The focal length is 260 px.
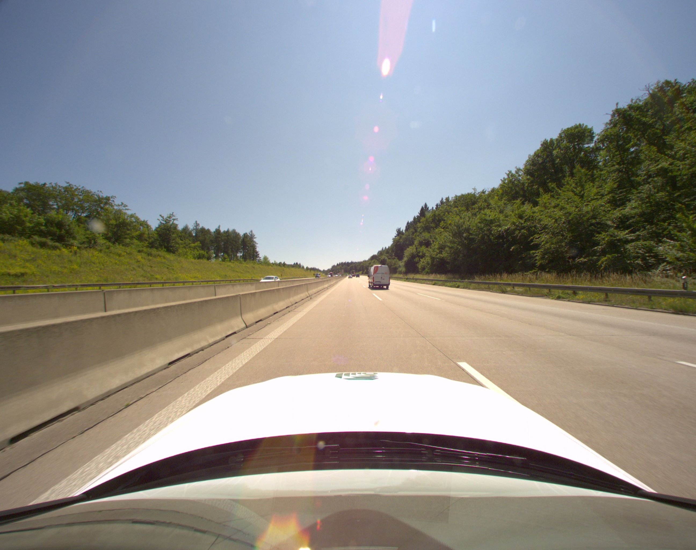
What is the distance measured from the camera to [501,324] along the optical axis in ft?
28.0

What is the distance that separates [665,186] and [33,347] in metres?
42.0

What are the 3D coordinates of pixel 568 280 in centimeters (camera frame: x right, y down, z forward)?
(1553, 50, 1872)

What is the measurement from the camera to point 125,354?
12.3ft

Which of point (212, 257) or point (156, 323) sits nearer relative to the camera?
point (156, 323)

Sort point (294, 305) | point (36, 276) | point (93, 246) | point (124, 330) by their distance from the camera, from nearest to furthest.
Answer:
point (124, 330) → point (294, 305) → point (36, 276) → point (93, 246)

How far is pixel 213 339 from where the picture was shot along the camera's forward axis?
5.86 meters

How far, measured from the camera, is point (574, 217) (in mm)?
24049

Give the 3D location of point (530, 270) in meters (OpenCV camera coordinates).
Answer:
(18.03, -0.28, 26.44)

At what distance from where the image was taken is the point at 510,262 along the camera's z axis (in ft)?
96.8

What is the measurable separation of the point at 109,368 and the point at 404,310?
9920 mm

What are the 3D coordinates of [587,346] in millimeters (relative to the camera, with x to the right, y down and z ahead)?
(5038, 1543, 5599)

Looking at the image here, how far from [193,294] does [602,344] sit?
14189 millimetres

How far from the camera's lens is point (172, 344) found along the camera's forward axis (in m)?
4.70

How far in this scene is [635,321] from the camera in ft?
27.8

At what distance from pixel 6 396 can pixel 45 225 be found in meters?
45.1

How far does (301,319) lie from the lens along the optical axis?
9.69m

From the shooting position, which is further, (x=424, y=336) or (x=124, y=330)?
(x=424, y=336)

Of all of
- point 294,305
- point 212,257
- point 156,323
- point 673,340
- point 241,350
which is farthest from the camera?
point 212,257

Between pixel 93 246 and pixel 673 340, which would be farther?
pixel 93 246

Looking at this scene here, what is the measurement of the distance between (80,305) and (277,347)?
5806 millimetres

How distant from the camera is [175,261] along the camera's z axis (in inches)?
1937

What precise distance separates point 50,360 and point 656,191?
42.8 m
